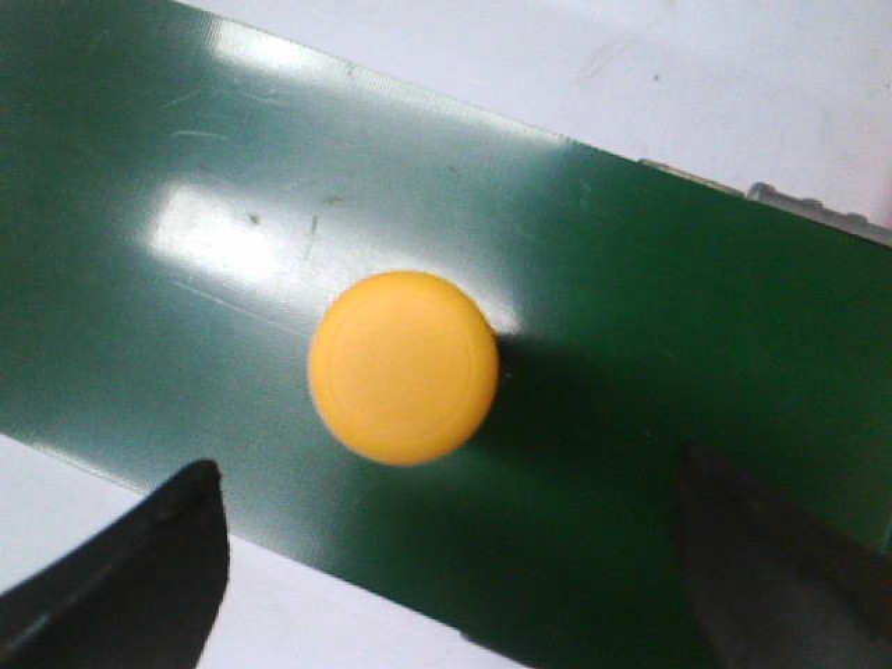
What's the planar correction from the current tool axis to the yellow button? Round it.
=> 1 cm to the left and 2 cm up.
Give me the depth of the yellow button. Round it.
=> I'd say 12 cm.
